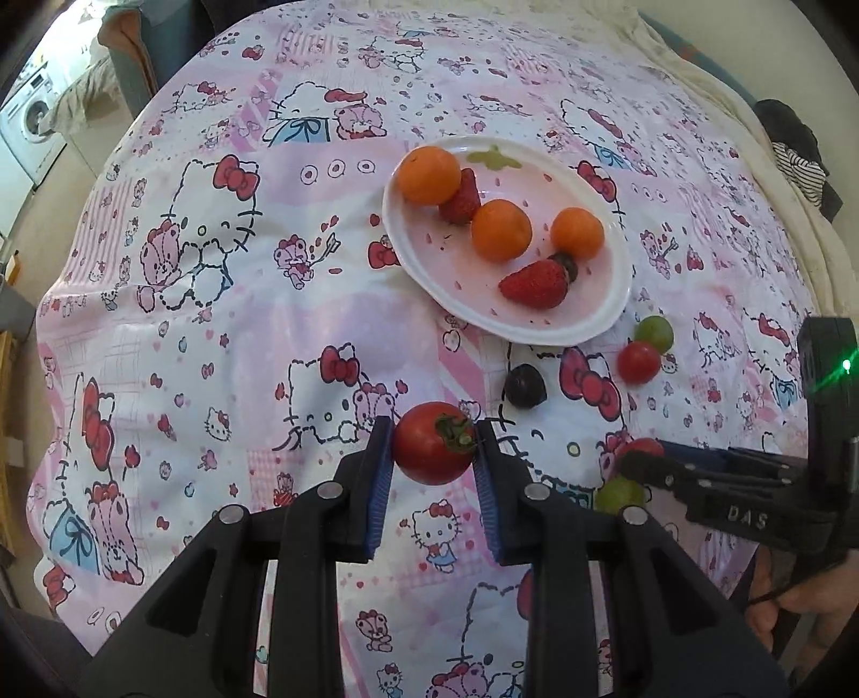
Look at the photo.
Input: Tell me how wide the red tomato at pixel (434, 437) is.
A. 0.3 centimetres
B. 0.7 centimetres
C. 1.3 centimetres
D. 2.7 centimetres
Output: D
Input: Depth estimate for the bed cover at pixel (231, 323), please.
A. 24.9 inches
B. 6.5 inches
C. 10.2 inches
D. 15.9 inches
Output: B
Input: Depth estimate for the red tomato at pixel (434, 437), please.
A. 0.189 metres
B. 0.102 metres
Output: B
